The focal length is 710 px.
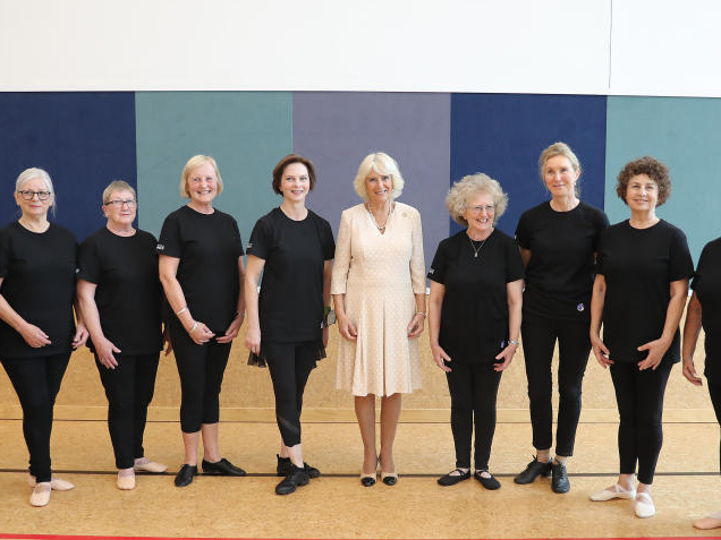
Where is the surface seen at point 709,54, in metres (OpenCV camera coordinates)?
(2.41, -1.49, 4.84)

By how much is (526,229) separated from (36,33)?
3605mm

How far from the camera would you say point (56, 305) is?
340 centimetres

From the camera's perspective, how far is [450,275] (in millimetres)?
3469

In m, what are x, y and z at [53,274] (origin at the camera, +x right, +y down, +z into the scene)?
(-1.43, 0.02, 3.38)

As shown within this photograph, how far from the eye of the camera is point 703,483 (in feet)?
11.9

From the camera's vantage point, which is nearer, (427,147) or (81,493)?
(81,493)

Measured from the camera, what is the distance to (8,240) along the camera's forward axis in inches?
130

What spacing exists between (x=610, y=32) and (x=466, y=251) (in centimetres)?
237

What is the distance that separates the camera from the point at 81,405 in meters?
5.08

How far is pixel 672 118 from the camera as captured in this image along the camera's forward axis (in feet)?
16.0

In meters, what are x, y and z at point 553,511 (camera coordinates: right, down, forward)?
(0.92, 1.15, 3.28)

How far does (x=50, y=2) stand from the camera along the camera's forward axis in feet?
16.2

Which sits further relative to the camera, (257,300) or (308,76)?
(308,76)

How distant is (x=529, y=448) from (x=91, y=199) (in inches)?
133

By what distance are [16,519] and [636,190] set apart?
3.19 metres

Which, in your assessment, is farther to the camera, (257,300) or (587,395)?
(587,395)

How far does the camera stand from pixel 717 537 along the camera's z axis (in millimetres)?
2951

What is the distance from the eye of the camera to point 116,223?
3.56m

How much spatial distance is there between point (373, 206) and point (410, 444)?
1.69m

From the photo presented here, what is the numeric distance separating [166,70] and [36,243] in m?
2.00
